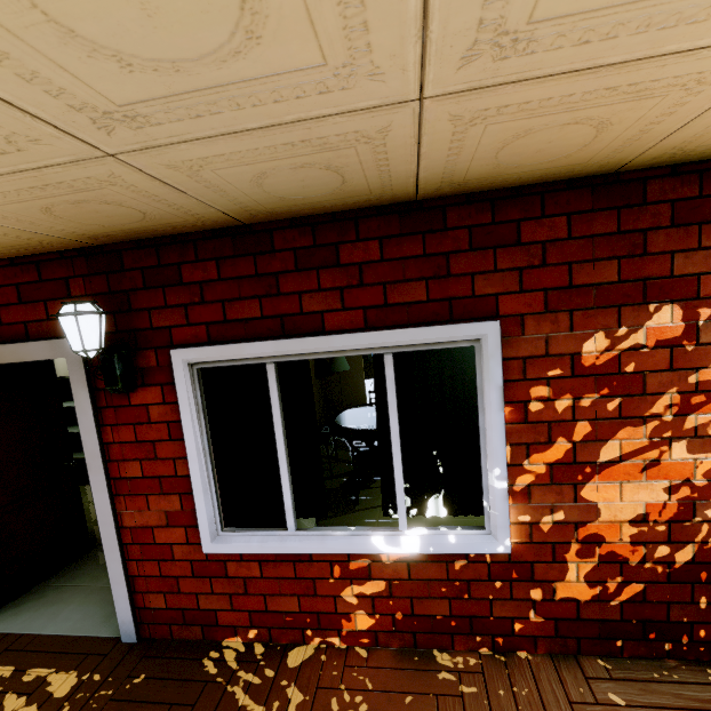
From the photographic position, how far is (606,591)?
7.03 ft

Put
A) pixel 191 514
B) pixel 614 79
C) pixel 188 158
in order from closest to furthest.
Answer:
1. pixel 614 79
2. pixel 188 158
3. pixel 191 514

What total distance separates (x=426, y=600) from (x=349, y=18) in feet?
9.16

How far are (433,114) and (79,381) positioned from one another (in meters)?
2.62

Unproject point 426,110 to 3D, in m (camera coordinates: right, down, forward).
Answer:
(0.22, -0.74, 1.11)

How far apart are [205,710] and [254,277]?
8.44 ft

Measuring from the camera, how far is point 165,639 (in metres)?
2.66

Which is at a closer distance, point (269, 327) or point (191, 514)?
point (269, 327)

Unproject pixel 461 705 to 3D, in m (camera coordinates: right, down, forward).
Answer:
(0.59, 1.96, 2.01)

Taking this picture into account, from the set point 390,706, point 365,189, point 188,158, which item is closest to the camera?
point 188,158

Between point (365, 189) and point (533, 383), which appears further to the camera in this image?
point (533, 383)

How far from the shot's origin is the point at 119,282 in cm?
236

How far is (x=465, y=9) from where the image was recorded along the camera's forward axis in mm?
748

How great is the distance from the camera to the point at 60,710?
2228 millimetres

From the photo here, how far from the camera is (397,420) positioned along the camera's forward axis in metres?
2.21

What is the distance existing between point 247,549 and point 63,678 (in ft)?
4.91

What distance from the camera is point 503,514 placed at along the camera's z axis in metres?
2.15

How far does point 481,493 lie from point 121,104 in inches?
98.9

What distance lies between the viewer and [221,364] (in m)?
2.33

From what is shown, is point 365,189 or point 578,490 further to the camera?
point 578,490

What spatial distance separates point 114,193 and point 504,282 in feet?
6.24

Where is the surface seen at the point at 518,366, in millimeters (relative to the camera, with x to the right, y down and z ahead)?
(924, 63, 2060)

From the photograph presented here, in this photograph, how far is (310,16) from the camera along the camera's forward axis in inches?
28.8
